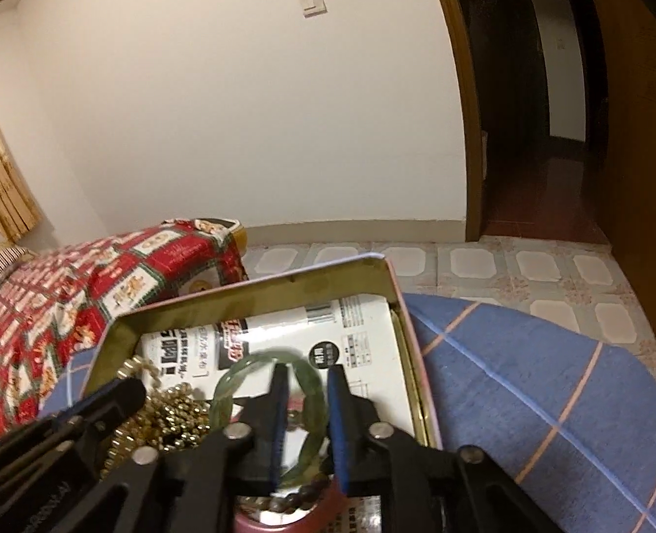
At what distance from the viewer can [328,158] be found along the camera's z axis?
3.836ft

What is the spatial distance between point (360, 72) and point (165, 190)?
3.875 feet

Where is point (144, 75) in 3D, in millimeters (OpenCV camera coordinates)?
(-843, -959, 1032)

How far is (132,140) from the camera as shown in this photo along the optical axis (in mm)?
1287

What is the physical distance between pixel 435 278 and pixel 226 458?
44.29 inches

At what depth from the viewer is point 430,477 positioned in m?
0.061

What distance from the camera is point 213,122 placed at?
1156mm

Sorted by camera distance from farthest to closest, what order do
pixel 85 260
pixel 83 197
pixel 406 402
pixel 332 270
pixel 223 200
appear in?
pixel 83 197, pixel 223 200, pixel 85 260, pixel 332 270, pixel 406 402

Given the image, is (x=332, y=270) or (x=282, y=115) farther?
(x=282, y=115)

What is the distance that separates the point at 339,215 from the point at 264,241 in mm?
441

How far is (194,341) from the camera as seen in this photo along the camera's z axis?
194 mm

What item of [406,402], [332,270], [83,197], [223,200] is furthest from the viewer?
[83,197]

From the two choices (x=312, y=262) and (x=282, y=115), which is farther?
(x=312, y=262)

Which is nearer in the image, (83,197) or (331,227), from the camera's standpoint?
(331,227)

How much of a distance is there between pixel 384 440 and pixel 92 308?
0.399 m

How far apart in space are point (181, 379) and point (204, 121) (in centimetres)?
130.7

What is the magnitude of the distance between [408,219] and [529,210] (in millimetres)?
745

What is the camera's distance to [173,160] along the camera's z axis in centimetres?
132.8

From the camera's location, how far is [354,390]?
151 millimetres

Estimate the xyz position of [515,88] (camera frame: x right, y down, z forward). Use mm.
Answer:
(1570, -1506, 1808)

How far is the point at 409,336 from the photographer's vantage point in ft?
0.408

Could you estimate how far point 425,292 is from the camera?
3.455 feet

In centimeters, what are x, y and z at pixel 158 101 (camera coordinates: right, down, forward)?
(-78.5, -82.8, 112.0)
